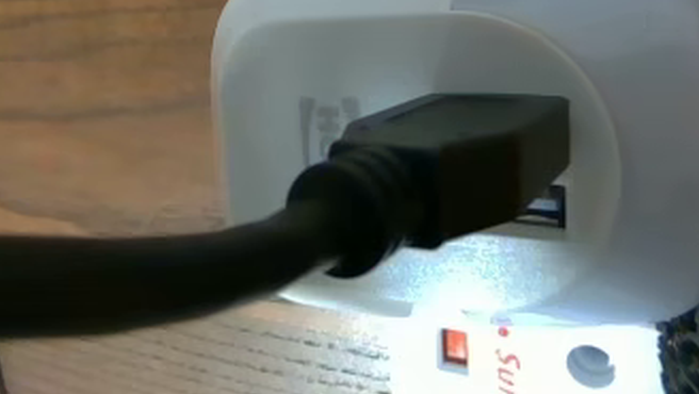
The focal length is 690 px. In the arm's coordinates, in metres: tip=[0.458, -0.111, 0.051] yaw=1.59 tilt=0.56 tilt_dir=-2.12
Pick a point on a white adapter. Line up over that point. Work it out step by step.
White adapter: pixel (352, 37)
Where the gripper would land: (430, 228)
Offset right in the image: about 0.008 m, ignoring height (the point only appears left of the landing spot because of the viewpoint)
Offset up in the image: about 0.044 m
Image right, in the arm's axes = (cos(yaw), sin(yaw)) = (cos(1.59), sin(1.59)) = (-0.019, 1.000)
Image up, in the arm's axes = (-sin(yaw), cos(yaw)) = (-1.000, -0.019)
Move = offset right * image right + offset up * image up = 0.008 * (-0.019, 1.000) + 0.044 * (-1.000, -0.019) = (-0.044, 0.007) m
Target = tip + move = (0.458, -0.111) + (-0.044, 0.007) = (0.414, -0.104) m
Length of the move = sqrt((-0.044)^2 + 0.007^2) = 0.045 m
Already lined up (within 0.02 m)? 0.045 >= 0.02, so no
